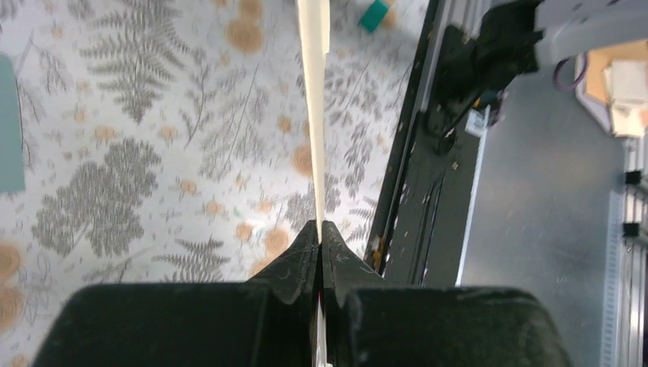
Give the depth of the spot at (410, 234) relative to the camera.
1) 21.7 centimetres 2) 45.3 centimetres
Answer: 2) 45.3 centimetres
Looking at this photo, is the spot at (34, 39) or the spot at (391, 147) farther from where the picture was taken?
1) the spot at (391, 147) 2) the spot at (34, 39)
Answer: 1) the spot at (391, 147)
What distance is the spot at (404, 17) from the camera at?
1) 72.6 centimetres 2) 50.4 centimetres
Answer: 2) 50.4 centimetres
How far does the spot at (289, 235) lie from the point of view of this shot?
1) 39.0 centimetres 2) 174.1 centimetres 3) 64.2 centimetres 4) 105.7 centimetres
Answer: 1) 39.0 centimetres
